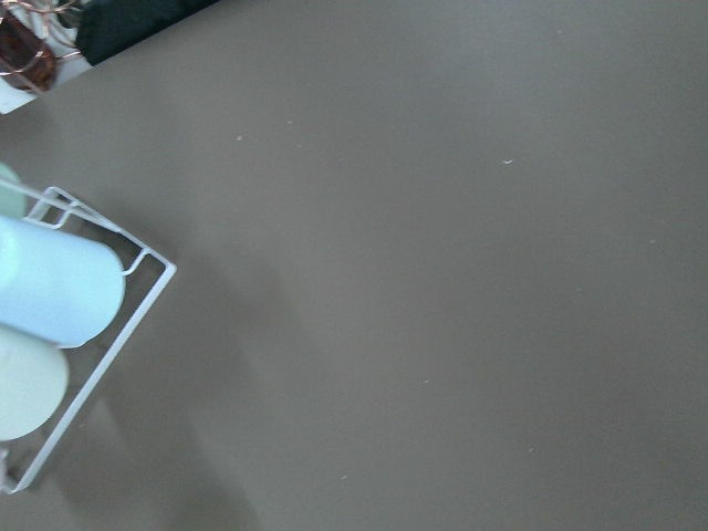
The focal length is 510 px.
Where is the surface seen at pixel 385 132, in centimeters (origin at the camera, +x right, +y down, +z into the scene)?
(2.7, -11.8, 44.6)

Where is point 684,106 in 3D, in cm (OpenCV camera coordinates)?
(28.0, -13.7, 43.5)

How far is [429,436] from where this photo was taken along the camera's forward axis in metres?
0.404

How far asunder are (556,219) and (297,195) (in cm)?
21.8

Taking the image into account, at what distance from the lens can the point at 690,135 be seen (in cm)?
43.0

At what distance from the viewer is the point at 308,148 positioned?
448 mm

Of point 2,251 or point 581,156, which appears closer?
point 2,251

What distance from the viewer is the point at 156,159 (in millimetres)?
454

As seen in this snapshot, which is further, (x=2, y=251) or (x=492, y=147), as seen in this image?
(x=492, y=147)

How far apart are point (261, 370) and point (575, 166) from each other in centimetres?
31.1

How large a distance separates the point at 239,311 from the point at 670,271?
1.156ft

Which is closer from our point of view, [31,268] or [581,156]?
[31,268]

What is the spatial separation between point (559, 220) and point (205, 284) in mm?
300

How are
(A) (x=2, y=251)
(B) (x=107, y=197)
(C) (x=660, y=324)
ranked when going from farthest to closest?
1. (B) (x=107, y=197)
2. (C) (x=660, y=324)
3. (A) (x=2, y=251)

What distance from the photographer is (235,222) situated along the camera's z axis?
441 millimetres

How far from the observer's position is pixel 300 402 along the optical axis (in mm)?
414

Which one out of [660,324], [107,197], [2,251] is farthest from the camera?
[107,197]

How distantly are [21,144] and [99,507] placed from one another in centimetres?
32.3

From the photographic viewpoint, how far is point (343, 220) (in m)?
0.436

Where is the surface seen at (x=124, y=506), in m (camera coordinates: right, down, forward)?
(-0.184, 0.190, 0.410)

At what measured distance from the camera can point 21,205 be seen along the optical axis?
0.367 m

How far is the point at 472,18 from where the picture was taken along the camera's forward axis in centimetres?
45.8

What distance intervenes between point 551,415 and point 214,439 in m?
0.268
